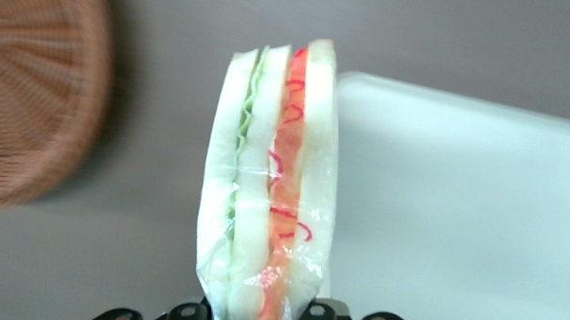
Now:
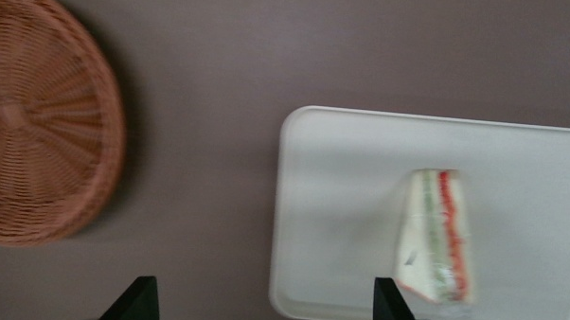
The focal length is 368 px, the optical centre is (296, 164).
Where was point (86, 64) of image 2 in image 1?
out of view
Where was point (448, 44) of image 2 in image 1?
[559, 13]
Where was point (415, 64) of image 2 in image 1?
[507, 37]
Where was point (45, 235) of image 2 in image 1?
out of view
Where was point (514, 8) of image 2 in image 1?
out of view
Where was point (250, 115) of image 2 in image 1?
hidden
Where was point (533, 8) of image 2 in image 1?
out of view
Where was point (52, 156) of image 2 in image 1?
[9, 97]
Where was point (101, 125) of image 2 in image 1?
[78, 64]
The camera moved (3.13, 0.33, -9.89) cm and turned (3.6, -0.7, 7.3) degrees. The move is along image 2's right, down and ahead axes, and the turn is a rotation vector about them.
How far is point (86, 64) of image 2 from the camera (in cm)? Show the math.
Same point in image 1: out of view, so can't triangulate
Depth ≈ 39.7 cm
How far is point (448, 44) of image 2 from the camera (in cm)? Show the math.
Same point in image 1: (559, 13)
Lens distortion: small
With the camera's turn undone = (559, 13) rotated by (-3.6, 0.7, -7.3) degrees = (539, 7)
Parallax in x = 539 - 448 = 91 px
Pixels from centre = 539 - 296 = 243 px
Depth = (focal length · move right - pixels from centre · move ahead) / parallax = (368 · 3.13 - 243 · (-9.89)) / 91 = (1151.84 - (-2403.27)) / 91 = 3555.11 / 91 = 39.1 cm
